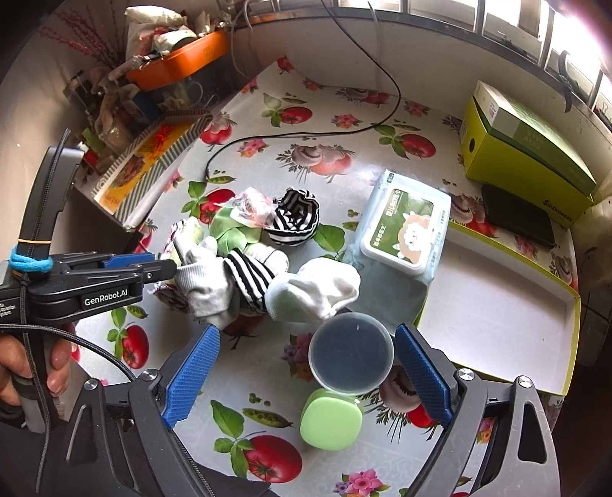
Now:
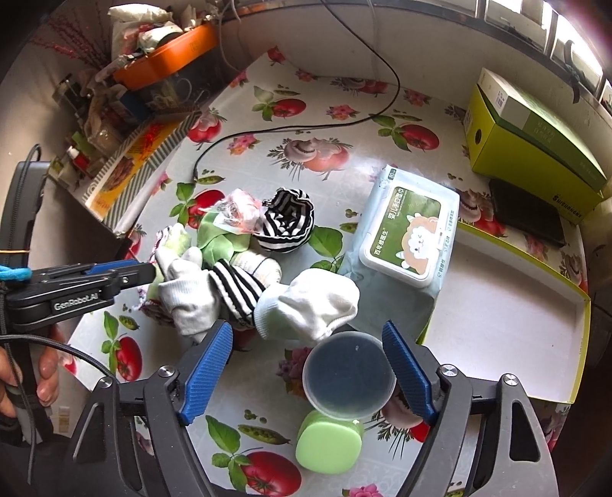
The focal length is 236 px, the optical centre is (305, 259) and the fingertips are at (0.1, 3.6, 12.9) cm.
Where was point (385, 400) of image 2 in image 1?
[382, 378]
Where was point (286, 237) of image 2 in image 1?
[294, 231]
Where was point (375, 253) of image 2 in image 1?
[374, 245]
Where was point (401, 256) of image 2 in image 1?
[397, 247]
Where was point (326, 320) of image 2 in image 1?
[331, 301]
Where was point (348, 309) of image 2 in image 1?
[350, 292]
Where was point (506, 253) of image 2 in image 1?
[497, 252]
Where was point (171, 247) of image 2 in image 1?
[188, 236]
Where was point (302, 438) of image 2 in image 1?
[307, 412]
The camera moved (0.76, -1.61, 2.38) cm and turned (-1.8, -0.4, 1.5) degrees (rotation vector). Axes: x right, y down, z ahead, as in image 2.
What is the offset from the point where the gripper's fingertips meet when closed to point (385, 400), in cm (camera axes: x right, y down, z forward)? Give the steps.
Same point in image 1: (382, 378)
Lens distortion: too large to triangulate
Depth by eye: about 14.3 cm
Right of the camera: about 5.9 cm
Down from the camera: about 10.3 cm
From the fingertips = (right, down, depth) - fingertips = (5.9, 10.3, 14.3) - (0.1, 3.6, 12.9) = (5.8, 6.7, 1.4) cm
Between the fingers? no
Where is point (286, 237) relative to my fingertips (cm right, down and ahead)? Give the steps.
Same point in image 1: (294, 231)
Lens distortion: small
Corrected for the turn = (294, 231) rotated by (1.8, 0.4, -1.5) degrees = (295, 224)
Parallax in y = 224 - 237 = -13 px
Pixels from centre = 224 - 259 = -35 px
Depth = (focal length * move down - pixels from centre * move ahead) / parallax = (236 * (-1.61) - (-35) * 2.38) / (-13) = (-379.96 - (-83.3)) / (-13) = -296.66 / (-13) = 22.8 cm
Right of the camera = (x - centre x) * depth / focal length = (286 - 305) * 22.8 / 236 = -1.8 cm
Down from the camera = (y - centre y) * depth / focal length = (237 - 259) * 22.8 / 236 = -2.1 cm
From the fingertips = (right, down, depth) - fingertips = (-1.8, -2.1, 22.8) - (0.1, 3.6, 12.9) = (-1.9, -5.7, 9.9) cm
Between the fingers? no
